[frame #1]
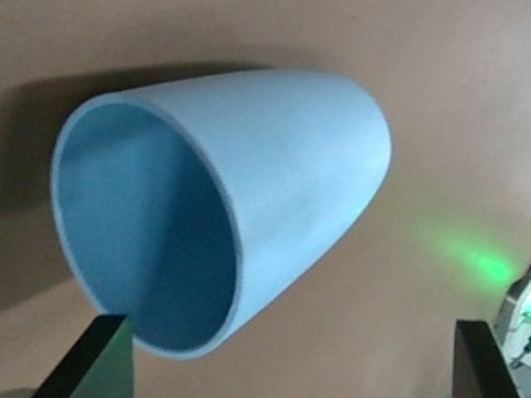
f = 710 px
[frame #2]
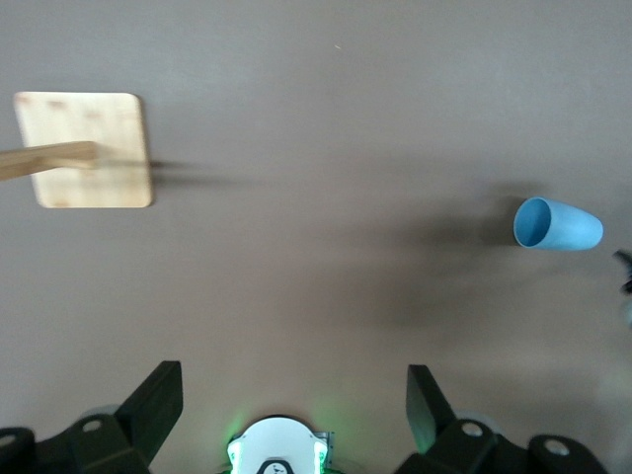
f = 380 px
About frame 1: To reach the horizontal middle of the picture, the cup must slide right.
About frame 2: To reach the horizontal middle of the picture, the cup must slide left.
